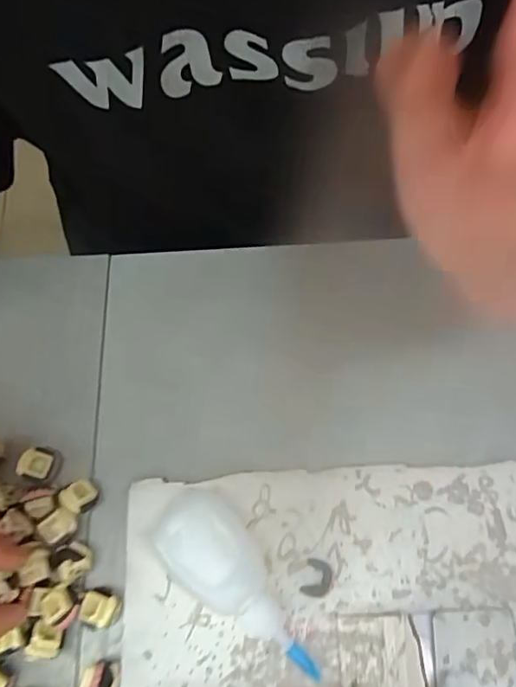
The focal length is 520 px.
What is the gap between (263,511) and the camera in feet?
0.81

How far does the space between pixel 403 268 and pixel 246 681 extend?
0.685 ft

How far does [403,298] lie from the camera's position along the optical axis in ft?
0.90

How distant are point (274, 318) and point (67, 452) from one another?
12.6cm

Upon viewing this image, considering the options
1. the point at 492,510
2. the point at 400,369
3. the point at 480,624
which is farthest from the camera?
the point at 400,369

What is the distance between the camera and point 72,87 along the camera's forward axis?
281mm

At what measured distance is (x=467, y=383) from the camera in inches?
10.31

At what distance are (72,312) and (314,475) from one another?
161 mm

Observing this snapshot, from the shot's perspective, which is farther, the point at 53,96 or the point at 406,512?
the point at 53,96

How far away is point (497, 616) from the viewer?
0.22 metres

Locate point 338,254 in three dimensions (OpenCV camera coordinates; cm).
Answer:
(4.3, -4.8, 28.4)

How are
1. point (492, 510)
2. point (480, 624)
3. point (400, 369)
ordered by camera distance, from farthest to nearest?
1. point (400, 369)
2. point (492, 510)
3. point (480, 624)

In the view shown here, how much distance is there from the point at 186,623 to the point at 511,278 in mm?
195

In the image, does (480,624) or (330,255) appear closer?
(480,624)

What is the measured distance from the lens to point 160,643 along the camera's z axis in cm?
22.9

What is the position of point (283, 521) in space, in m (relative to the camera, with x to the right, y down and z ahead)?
(0.012, 0.084, 0.246)

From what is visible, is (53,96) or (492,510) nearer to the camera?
(492,510)

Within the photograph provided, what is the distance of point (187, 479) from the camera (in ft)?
0.84

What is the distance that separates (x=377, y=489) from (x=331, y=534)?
31mm

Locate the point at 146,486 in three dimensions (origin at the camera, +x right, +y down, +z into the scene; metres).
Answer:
(-0.054, 0.069, 0.253)

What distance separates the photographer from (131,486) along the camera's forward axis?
254 mm

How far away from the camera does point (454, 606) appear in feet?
0.74

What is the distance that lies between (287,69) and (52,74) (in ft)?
0.39
